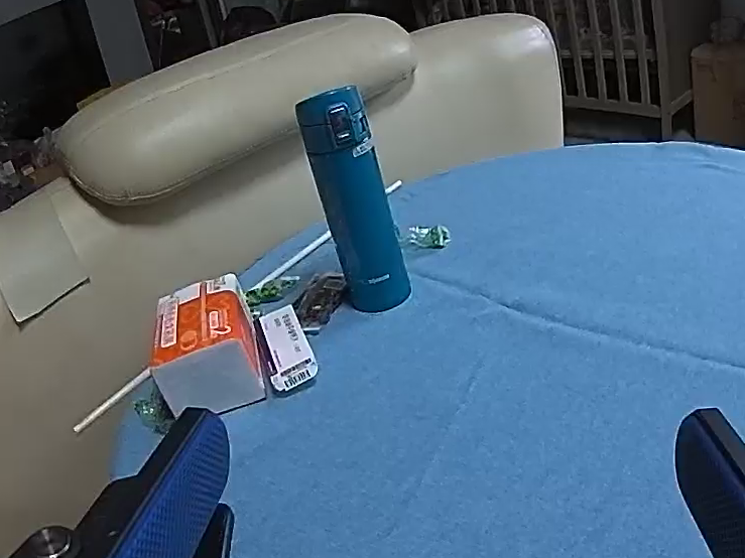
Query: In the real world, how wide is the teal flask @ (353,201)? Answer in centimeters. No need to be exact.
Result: I'd estimate 6cm.
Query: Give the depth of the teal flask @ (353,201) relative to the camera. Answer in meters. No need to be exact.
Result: It's about 0.57m away.
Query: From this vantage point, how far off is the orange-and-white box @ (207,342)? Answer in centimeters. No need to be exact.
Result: 49cm, roughly.
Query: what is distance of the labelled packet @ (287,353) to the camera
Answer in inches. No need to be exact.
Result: Maybe 22in.
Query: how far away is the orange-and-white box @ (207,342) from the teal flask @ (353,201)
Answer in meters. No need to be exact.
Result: 0.18m
